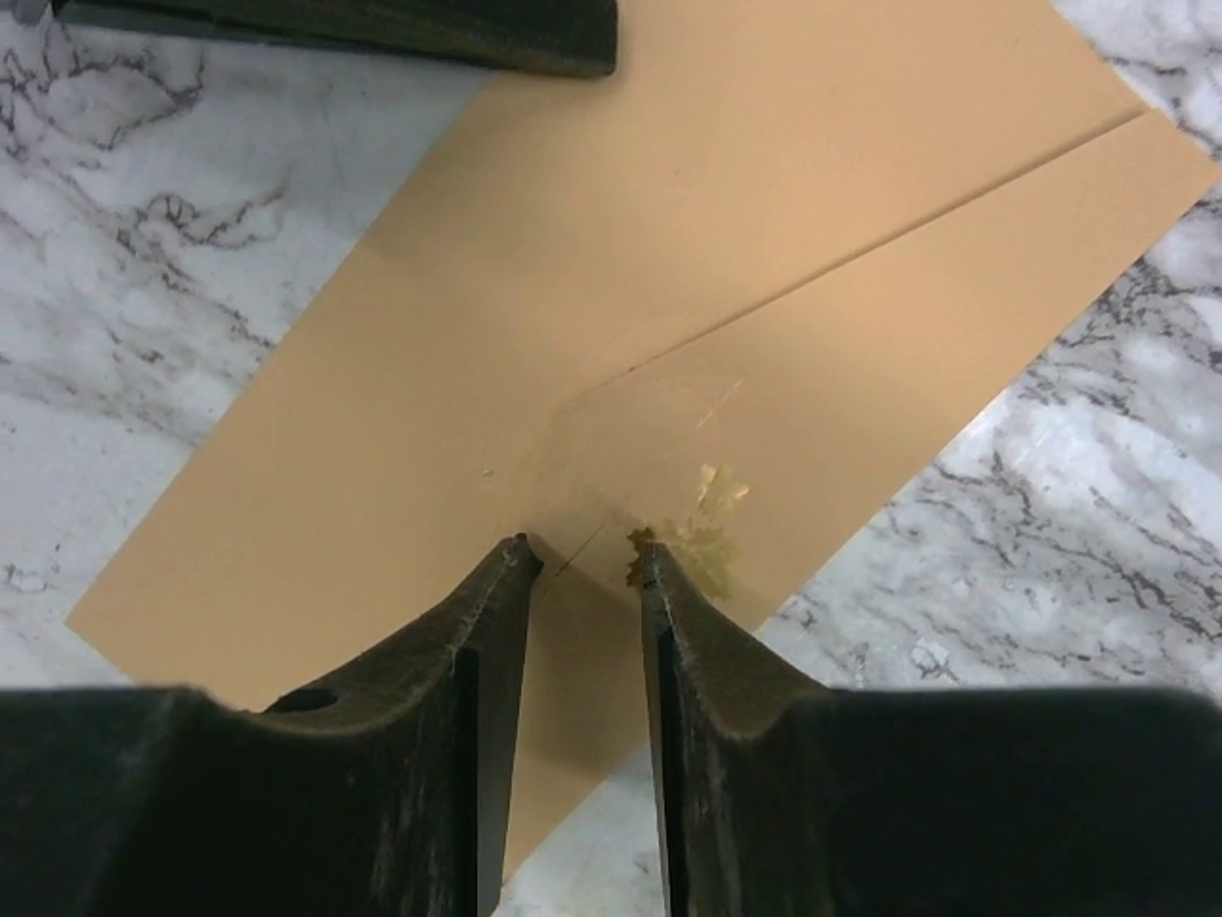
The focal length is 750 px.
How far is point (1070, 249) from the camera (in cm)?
13.7
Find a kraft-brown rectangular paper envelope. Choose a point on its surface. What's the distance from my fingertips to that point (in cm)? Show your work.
Where the fingertips would meet: at (587, 562), depth: about 14.9 cm
Kraft-brown rectangular paper envelope: at (766, 256), depth: about 14.0 cm
Forward = object depth - fingertip depth = 14.0 - 14.9 = -0.9 cm
Right of the fingertips: about 3.4 cm
Down from the fingertips: about -5.8 cm
Distance = sqrt(forward^2 + right^2 + down^2) = sqrt((-0.9)^2 + 3.4^2 + (-5.8)^2) = 6.8 cm
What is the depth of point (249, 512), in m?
0.156
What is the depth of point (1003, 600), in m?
0.151
